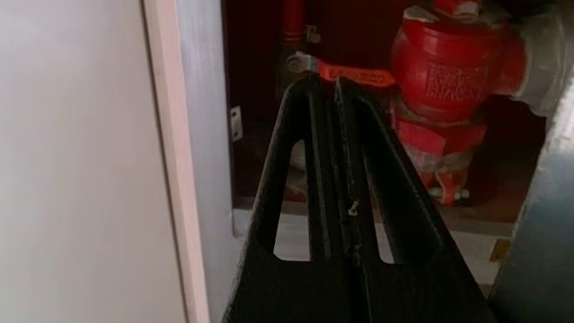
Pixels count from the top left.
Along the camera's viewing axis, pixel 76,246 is 102.1 cm out.
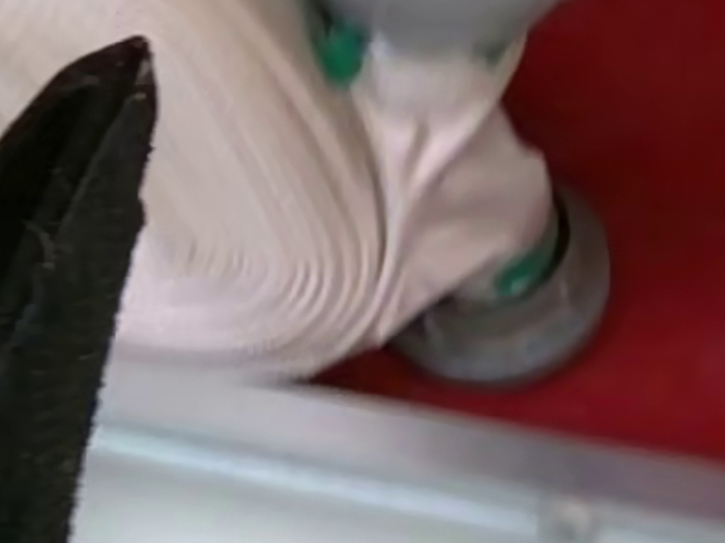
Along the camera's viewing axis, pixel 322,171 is 37.7 cm out.
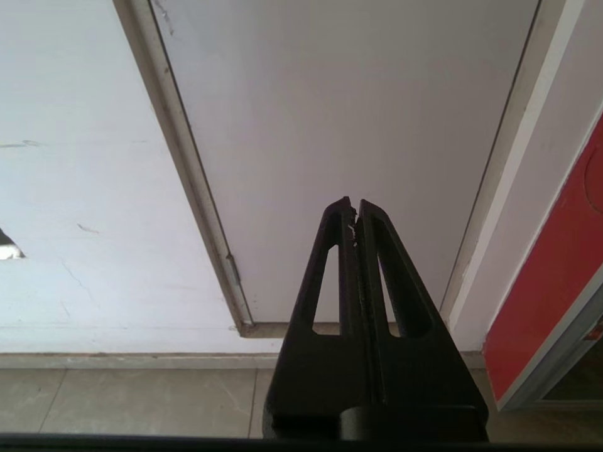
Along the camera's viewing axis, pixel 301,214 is 79.6 cm out.
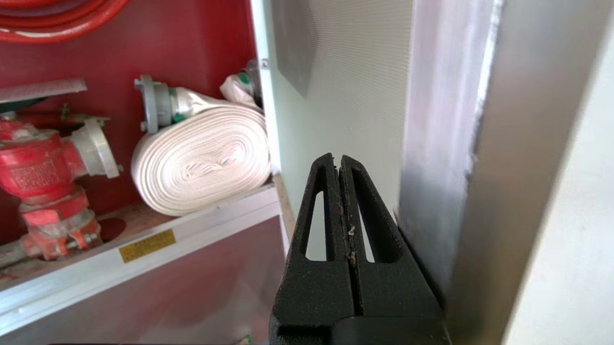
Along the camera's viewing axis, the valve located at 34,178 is 50.1 cm out.
